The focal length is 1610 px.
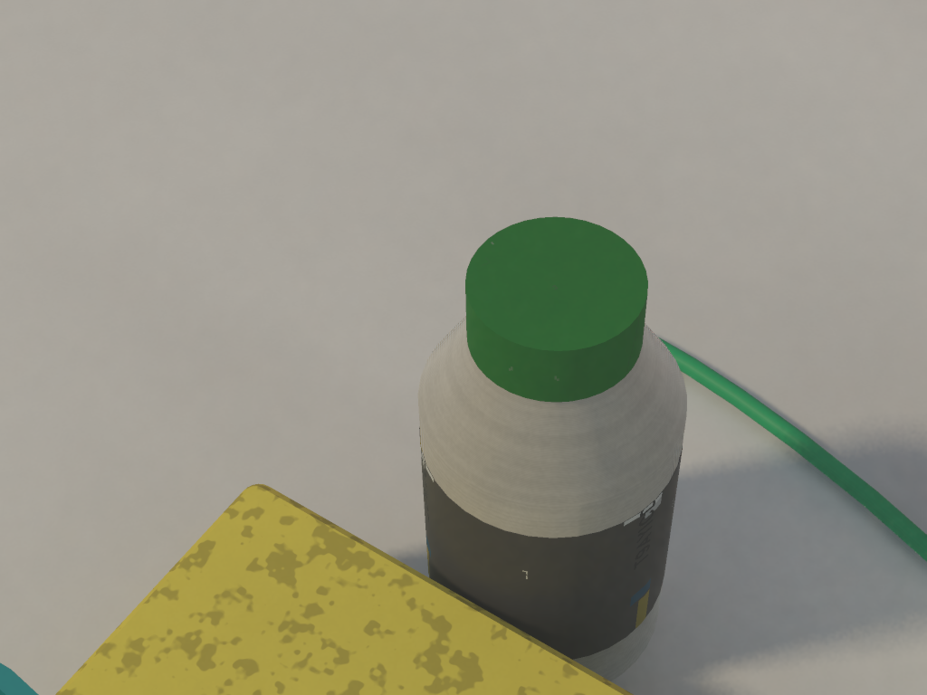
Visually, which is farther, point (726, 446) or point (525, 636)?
point (726, 446)

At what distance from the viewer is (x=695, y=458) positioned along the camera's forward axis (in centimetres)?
36.1

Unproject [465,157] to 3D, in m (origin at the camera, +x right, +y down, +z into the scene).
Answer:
(0.001, -0.050, 0.426)

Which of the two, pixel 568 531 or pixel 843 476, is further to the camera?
pixel 843 476

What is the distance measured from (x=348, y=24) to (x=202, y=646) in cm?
22.7

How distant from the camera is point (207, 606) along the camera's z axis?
296mm

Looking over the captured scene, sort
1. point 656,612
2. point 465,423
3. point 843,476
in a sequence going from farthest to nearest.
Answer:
point 843,476 → point 656,612 → point 465,423

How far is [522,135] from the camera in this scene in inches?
16.98

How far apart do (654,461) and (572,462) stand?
0.016 m

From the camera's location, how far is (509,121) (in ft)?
1.426

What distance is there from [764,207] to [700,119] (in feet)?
0.119

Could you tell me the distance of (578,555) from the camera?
283mm

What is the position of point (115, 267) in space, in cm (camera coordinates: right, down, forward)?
(-8.7, -2.0, 40.2)

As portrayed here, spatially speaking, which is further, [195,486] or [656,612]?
[195,486]

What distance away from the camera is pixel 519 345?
10.07 inches

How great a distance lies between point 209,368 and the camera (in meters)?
0.380

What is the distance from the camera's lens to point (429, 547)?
0.312 meters

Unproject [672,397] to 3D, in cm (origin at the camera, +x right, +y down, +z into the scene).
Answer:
(3.6, 0.9, 28.0)

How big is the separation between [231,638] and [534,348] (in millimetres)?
83

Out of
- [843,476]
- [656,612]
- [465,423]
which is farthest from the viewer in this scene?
[843,476]

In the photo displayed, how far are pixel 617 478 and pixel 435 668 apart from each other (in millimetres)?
49

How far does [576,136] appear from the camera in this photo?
0.431 metres
